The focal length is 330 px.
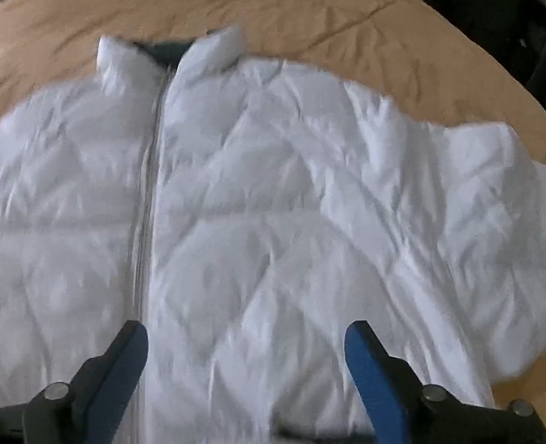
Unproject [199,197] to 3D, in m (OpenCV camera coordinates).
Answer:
(-0.066, -0.022, 0.301)

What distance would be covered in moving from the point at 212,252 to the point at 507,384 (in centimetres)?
30.2

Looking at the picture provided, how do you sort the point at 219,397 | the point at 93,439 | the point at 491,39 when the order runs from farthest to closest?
the point at 491,39
the point at 219,397
the point at 93,439

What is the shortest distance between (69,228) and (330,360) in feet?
0.820

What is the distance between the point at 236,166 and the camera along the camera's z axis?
320 millimetres

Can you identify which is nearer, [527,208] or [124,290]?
[124,290]

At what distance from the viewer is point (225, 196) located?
301mm

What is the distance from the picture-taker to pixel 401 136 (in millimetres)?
337

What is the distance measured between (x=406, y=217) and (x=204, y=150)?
0.208m

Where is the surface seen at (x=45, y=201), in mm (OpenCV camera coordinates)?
(-226, -24, 279)

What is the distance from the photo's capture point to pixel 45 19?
0.639 metres

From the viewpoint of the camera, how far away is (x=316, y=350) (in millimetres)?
221

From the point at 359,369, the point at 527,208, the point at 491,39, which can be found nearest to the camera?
the point at 359,369

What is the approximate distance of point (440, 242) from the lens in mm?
285

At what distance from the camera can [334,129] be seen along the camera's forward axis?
34.7 cm

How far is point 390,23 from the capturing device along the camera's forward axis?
659 millimetres

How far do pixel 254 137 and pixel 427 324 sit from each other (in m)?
0.241

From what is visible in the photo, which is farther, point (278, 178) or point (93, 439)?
point (278, 178)

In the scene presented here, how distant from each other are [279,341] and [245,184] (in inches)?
5.88

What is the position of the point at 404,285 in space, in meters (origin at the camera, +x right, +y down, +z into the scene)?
(0.108, 0.050, 0.256)

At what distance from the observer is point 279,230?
285 mm

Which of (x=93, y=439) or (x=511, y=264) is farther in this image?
(x=511, y=264)

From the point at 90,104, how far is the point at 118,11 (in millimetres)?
475
